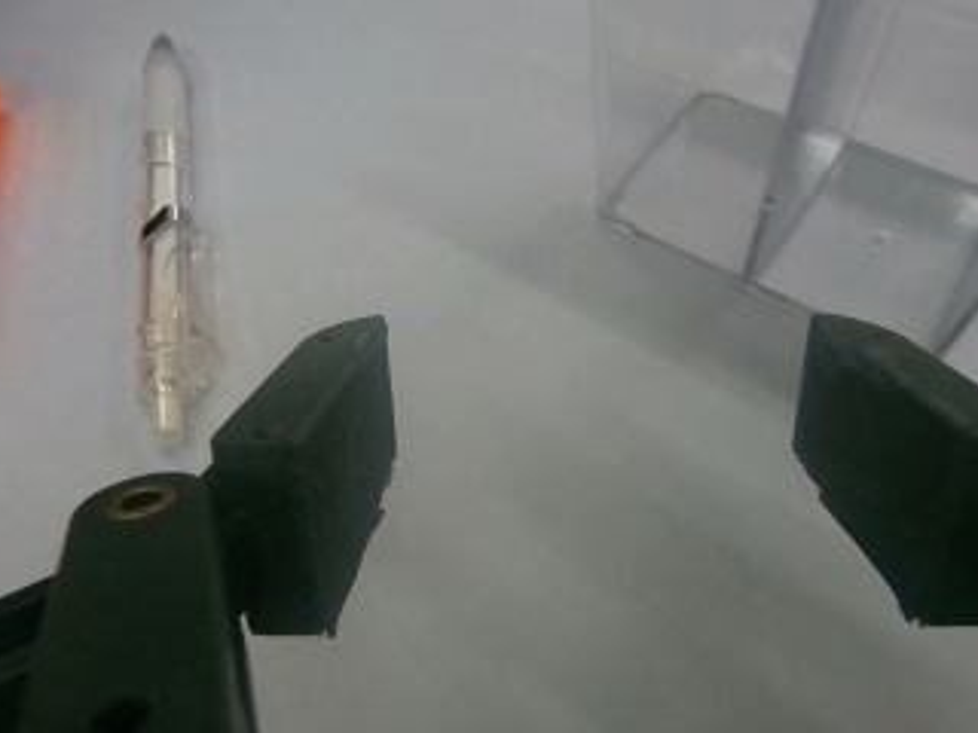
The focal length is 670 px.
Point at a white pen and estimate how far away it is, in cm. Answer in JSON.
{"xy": [175, 355], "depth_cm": 14.6}
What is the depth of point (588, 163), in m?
0.176
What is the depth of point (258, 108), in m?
0.197
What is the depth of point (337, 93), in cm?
19.8
